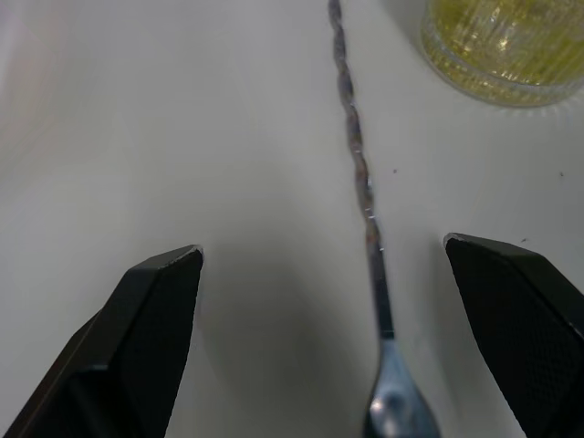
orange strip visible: No.
long spoon (x, y): [362, 172]
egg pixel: Not in view.
